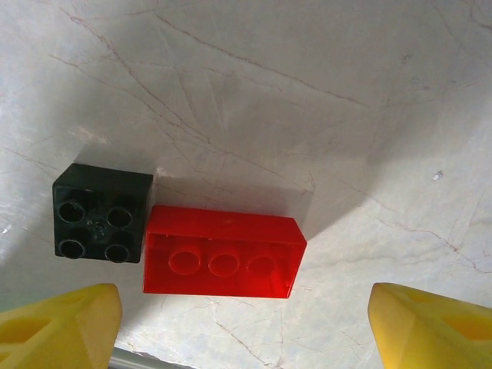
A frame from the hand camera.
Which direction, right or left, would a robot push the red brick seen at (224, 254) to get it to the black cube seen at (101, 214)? Left.
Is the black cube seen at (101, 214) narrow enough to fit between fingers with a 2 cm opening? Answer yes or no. No.
